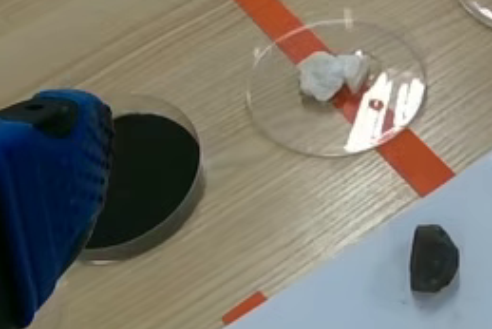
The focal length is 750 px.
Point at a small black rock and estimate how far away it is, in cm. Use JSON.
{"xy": [432, 251], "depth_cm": 29.6}
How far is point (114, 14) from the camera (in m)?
0.43
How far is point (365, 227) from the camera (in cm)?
32.8
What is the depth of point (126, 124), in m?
0.38
